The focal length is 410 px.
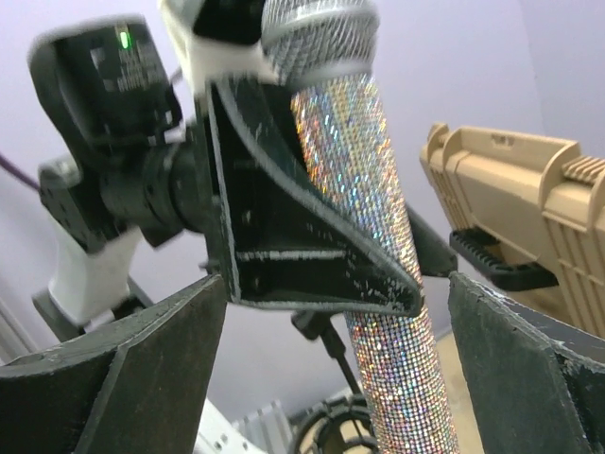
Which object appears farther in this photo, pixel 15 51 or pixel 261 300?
pixel 15 51

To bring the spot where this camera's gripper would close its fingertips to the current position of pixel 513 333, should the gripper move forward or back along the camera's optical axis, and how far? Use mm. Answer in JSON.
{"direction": "back", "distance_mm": 58}

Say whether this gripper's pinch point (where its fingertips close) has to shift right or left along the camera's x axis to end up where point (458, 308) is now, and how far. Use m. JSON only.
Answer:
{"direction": "right", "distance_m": 0.041}

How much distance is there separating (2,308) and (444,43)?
0.863 m

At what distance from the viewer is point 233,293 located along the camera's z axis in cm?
18.3

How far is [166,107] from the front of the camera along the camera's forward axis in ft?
0.787

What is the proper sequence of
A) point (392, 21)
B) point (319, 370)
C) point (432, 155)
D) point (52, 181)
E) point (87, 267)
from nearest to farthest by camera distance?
point (52, 181)
point (87, 267)
point (432, 155)
point (392, 21)
point (319, 370)

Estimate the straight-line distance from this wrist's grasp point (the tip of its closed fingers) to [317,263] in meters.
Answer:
0.029

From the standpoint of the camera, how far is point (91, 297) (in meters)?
0.418

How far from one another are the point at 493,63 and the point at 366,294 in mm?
781

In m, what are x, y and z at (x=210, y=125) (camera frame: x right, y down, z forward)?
(-0.040, -0.044, 0.182)

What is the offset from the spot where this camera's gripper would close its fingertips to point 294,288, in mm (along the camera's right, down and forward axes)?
(-14, -1, 33)

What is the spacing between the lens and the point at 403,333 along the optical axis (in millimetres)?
168

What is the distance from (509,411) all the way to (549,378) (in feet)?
0.078

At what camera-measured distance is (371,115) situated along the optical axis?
0.547ft

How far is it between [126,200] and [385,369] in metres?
0.180

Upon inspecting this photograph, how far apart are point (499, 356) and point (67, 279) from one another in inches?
16.30

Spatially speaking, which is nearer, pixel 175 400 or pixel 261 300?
pixel 175 400

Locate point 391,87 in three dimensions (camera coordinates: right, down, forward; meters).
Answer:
(0.164, -0.254, 0.741)

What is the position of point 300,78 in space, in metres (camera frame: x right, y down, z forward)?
(-0.001, -0.060, 0.167)

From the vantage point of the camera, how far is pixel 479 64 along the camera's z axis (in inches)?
30.20

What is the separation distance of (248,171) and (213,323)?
0.237 ft

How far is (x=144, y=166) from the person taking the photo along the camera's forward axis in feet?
0.784

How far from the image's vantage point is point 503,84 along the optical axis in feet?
2.583

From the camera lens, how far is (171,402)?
0.104 meters

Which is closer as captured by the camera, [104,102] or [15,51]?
[104,102]

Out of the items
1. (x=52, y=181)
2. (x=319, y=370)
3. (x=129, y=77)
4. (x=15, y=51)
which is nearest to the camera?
(x=129, y=77)
